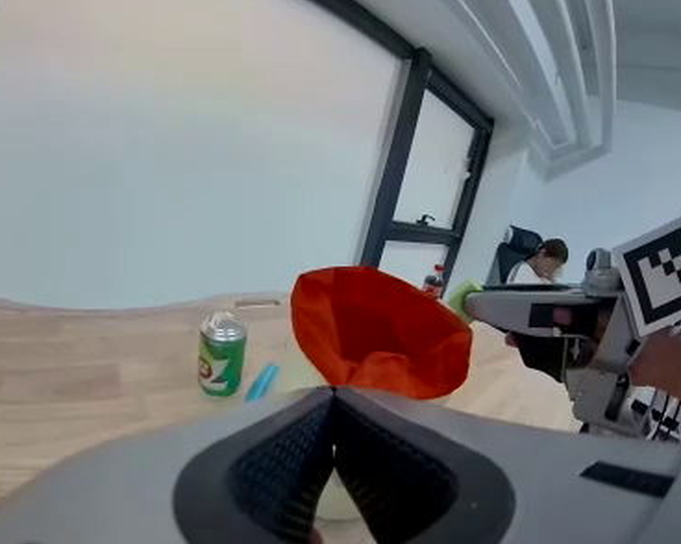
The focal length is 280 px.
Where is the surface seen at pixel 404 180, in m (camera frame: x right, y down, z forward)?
(0.339, -0.480, 1.407)

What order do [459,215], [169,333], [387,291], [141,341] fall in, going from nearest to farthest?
[387,291] → [141,341] → [169,333] → [459,215]

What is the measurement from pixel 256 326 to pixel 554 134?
269.9 centimetres

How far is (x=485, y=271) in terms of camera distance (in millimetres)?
1851

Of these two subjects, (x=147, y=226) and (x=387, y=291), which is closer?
(x=387, y=291)

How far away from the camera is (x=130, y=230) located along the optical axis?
0.725m

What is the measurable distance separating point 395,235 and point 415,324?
1.200m

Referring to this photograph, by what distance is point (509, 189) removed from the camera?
1687 mm

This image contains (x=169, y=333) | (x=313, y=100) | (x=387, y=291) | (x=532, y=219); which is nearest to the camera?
(x=387, y=291)

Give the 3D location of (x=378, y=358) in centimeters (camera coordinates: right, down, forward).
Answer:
(2.8, 6.3, 20.2)

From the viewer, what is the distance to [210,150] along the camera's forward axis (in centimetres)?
78.8

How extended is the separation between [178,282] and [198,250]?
133mm

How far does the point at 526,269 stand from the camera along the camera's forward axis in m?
1.656

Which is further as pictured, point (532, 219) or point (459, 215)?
point (532, 219)

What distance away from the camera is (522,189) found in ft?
5.875

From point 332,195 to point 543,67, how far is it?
139.8 cm

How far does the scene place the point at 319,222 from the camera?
1.176m

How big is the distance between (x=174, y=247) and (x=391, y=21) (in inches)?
48.26

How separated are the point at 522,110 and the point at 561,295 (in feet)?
5.922

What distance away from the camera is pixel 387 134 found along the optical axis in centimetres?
122.2

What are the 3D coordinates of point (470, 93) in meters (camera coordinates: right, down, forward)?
(0.781, -1.040, 1.385)

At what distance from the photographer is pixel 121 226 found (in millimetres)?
704

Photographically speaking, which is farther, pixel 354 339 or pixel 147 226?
pixel 147 226
